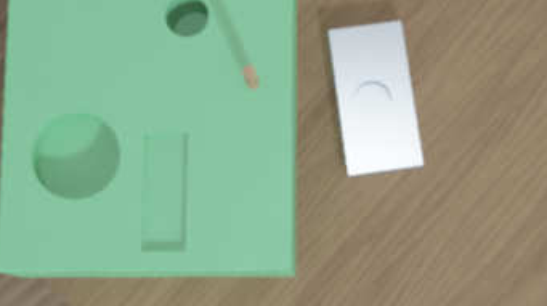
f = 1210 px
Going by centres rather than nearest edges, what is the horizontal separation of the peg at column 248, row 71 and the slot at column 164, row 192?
2.4 inches
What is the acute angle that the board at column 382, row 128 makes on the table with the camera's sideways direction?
83°
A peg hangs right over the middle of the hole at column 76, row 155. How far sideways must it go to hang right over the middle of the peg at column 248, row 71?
3.3 inches
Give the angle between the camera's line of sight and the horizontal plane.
80°
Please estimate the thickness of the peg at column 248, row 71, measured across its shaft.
0.2 inches
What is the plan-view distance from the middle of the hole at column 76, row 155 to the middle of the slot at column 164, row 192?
1.7 inches
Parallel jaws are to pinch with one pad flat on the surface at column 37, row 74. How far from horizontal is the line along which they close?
90°
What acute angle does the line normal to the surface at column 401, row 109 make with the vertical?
0°
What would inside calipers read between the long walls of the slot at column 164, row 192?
0.7 inches
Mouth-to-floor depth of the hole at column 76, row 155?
0.5 inches
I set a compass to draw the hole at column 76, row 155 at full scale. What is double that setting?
1.5 inches
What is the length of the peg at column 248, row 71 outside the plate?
1.0 inches
